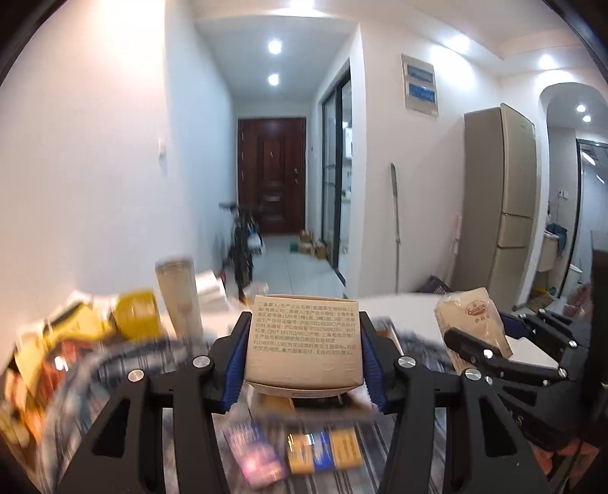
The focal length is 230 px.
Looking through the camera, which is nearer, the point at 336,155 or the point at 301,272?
the point at 336,155

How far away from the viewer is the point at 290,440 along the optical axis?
22.4 cm

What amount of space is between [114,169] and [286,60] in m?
2.29

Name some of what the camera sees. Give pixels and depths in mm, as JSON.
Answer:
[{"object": "tan cardboard box", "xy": [304, 338], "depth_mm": 91}, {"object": "blue-and-yellow pack", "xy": [323, 452], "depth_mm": 205}]

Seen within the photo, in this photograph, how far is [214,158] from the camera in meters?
2.29

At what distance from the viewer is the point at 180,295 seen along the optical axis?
40.1 centimetres

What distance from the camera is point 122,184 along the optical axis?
0.72 m

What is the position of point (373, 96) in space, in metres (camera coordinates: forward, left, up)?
(1.298, -0.484, 1.114)

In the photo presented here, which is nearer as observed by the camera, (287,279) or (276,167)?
(287,279)

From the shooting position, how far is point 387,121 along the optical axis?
53.69 inches

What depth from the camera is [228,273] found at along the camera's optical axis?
7.843 ft

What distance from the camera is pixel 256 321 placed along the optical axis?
0.09m

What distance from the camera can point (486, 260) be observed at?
1399mm

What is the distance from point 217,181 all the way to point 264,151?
1.70 meters

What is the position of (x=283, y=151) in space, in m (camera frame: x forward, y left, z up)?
(3.827, 0.357, 1.864)

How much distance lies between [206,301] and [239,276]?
600mm

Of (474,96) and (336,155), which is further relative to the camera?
(336,155)

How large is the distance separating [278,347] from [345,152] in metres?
2.60
